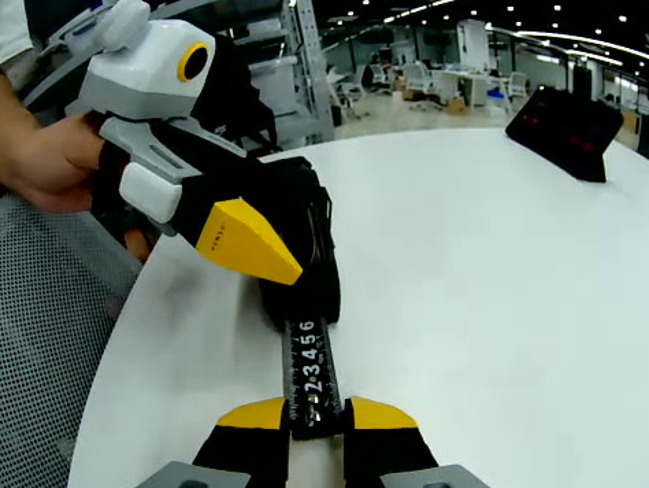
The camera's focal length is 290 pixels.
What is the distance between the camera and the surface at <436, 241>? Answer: approx. 8.6 in
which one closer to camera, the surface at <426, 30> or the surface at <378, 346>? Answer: the surface at <378, 346>
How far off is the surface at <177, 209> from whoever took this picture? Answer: approx. 4.7 in
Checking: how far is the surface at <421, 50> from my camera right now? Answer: approx. 178.3 in
